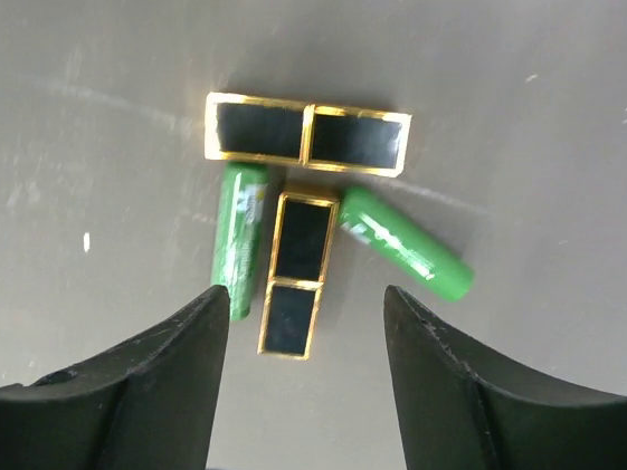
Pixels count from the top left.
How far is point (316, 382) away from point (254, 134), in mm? 132
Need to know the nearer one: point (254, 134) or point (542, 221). point (254, 134)
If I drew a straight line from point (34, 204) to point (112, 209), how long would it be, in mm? 34
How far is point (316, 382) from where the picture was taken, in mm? 226
